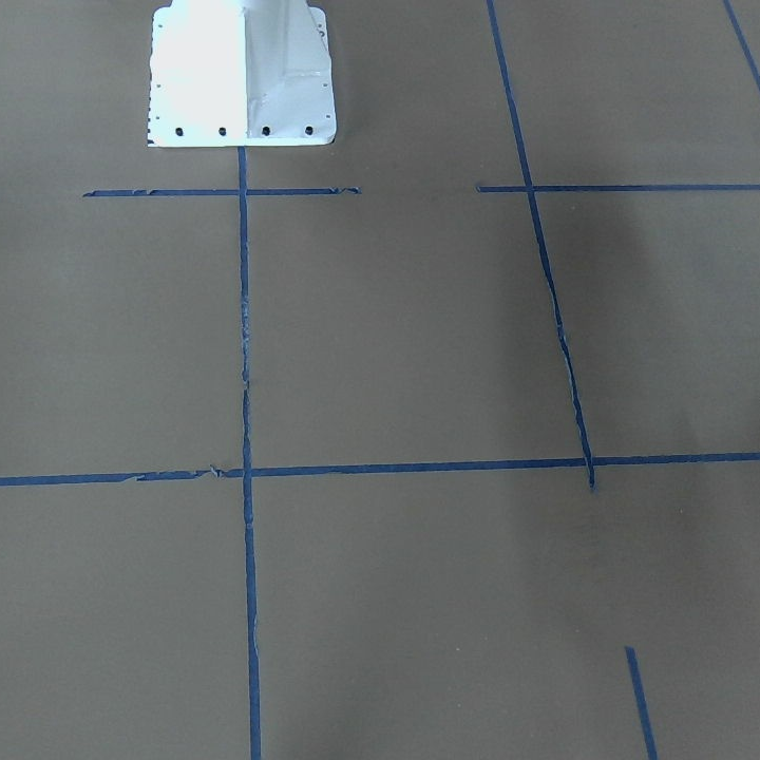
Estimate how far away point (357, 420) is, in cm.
87.0
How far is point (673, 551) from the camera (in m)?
0.818
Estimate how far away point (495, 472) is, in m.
0.848
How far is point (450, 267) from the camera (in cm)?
96.3
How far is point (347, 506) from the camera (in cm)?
82.6
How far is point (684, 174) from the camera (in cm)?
105.2
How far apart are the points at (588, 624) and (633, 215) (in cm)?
56.2
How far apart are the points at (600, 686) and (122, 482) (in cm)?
54.9
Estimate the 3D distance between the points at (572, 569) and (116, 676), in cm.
50.0
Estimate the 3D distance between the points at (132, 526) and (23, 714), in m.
0.209
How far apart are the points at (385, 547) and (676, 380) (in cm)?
43.1
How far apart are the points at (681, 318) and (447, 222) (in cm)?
32.7
